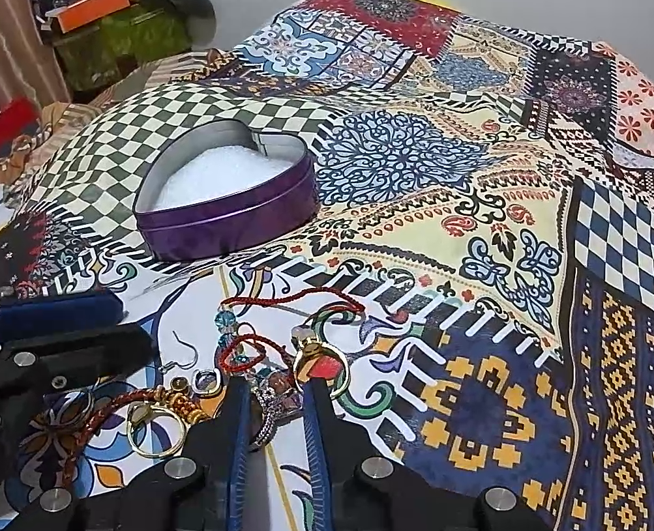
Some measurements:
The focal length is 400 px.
> Measure the straight-line distance from pixel (320, 242) to pixel (232, 247). Use centimetres. No need to be exact.
~5 centimeters.
> Measure the straight-line distance from pixel (515, 115) to pixel (80, 399). Use centimetres. No need to be exact.
~39 centimeters.
> Measure the straight-line distance from pixel (207, 76) to pixel (563, 301). Use centimetres. No need to be exact.
~41 centimeters.
> Identify the one closer to the camera: pixel (515, 115) or pixel (467, 1).
Pixel (515, 115).
> I'm trying to figure out if pixel (207, 76) or pixel (563, 301) is closer to the camera. Which?
Pixel (563, 301).
> Is it the case that pixel (232, 247) is closer to the camera than pixel (320, 242)?
No.
